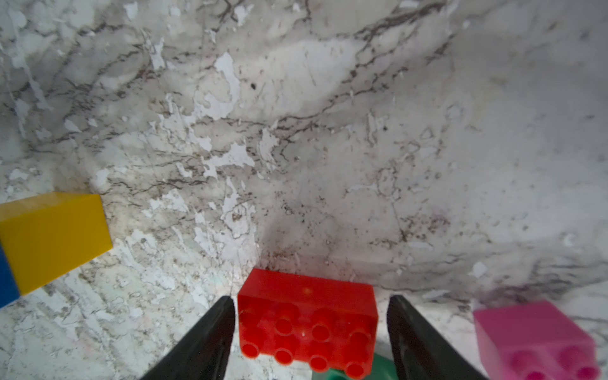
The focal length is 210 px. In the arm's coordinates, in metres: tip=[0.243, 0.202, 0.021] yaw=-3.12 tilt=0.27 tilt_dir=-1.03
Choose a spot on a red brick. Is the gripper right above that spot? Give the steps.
Red brick: at (307, 325)
Where the gripper would land: (306, 310)
Offset right in the picture ≈ 0.001 m
Offset up in the picture ≈ -0.006 m
Picture right, in the arm's axes = (cos(yaw), sin(yaw)) = (cos(-3.12), sin(-3.12)) = (-1.000, -0.022)
Picture up, in the arm's axes = (-sin(yaw), cos(yaw)) = (0.022, -1.000)
Move = offset right × picture right + offset up × picture up = 0.001 × (-1.000, -0.022) + (-0.006) × (0.022, -1.000) = (-0.001, 0.006) m
Goal = tip + move = (0.243, 0.202) + (-0.001, 0.006) = (0.242, 0.208) m
Distance to move = √((-0.001)² + 0.006²) = 0.006 m
Lined up (within 0.02 m)? 0.006 < 0.02, so yes
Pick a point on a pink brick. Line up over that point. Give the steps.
Pink brick: at (535, 339)
Where the gripper would land: (306, 310)
Offset right in the picture ≈ 0.091 m
Offset up in the picture ≈ -0.002 m
Picture right, in the arm's axes = (cos(yaw), sin(yaw)) = (cos(-3.12), sin(-3.12)) = (-1.000, -0.022)
Picture up, in the arm's axes = (-sin(yaw), cos(yaw)) = (0.022, -1.000)
Move = offset right × picture right + offset up × picture up = 0.091 × (-1.000, -0.022) + (-0.002) × (0.022, -1.000) = (-0.091, 0.000) m
Goal = tip + move = (0.243, 0.202) + (-0.091, 0.000) = (0.152, 0.202) m
Distance to move = √((-0.091)² + 0.000²) = 0.091 m
Already lined up (within 0.02 m)? 0.091 ≥ 0.02, so no
